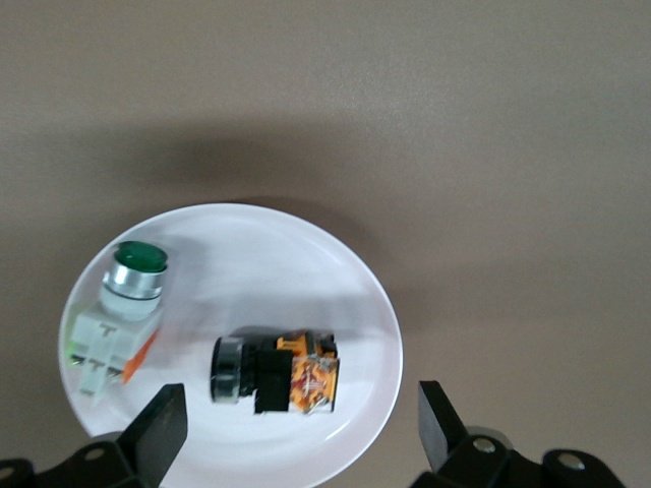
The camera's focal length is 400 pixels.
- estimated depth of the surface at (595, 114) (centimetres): 20.5
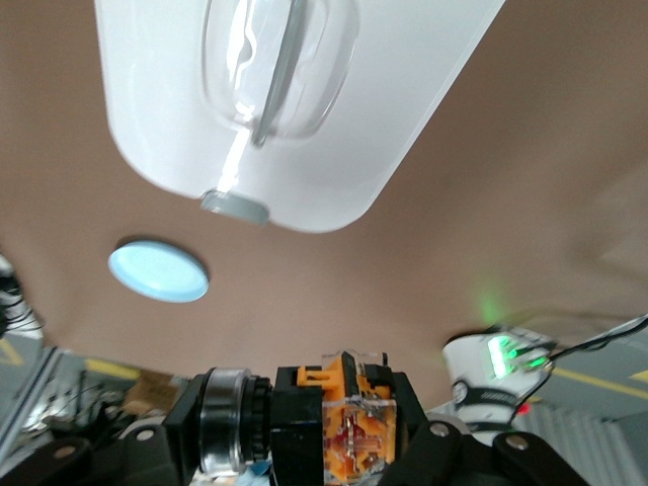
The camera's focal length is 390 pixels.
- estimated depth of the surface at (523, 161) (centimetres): 49.2
